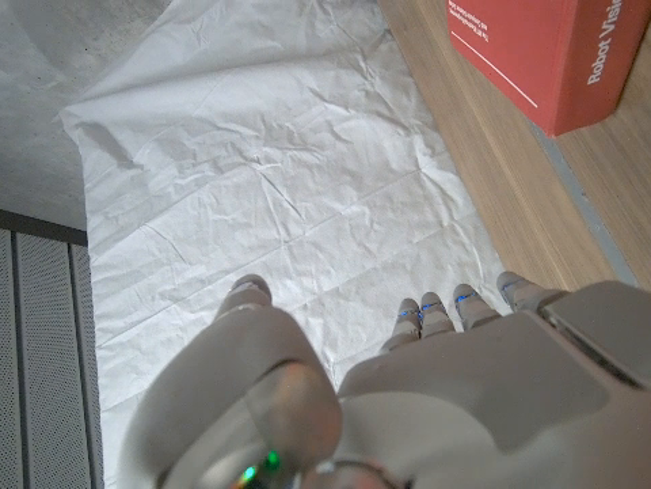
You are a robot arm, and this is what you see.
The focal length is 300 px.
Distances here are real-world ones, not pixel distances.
**Question:** How long would a straight line from pixel column 240, row 72 to pixel column 521, row 190 be?
**Answer:** 26.5 inches

**Question:** How far from pixel column 601, row 250 is pixel column 31, row 103?
**Answer:** 55.0 inches

**Question:** depth of pixel column 521, row 190 relative to pixel column 601, row 250, how much more
**Answer:** 3.9 inches

